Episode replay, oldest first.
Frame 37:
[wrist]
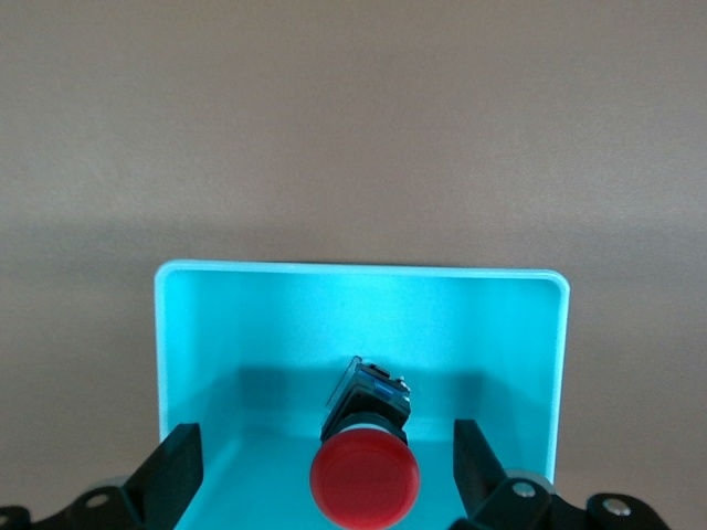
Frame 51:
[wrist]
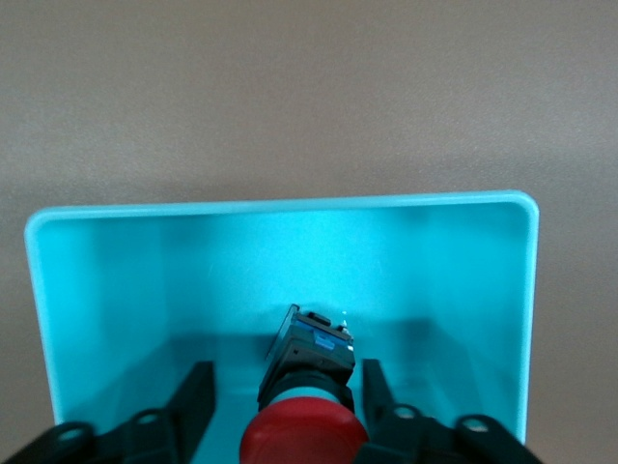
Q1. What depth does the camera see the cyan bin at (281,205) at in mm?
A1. 116

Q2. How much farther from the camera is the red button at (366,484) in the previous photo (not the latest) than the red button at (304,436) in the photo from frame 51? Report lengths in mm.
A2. 42

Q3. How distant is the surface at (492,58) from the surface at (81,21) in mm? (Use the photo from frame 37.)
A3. 199

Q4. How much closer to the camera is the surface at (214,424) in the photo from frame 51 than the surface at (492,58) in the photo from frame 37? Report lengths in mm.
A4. 35

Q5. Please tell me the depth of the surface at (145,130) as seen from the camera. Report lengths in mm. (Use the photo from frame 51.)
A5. 166

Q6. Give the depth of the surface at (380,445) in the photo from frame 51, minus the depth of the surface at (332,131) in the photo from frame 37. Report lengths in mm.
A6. -118

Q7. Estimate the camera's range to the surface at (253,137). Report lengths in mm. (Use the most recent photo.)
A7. 168

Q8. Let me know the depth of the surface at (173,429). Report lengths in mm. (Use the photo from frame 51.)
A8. 114

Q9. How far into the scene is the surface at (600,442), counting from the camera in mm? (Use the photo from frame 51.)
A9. 197

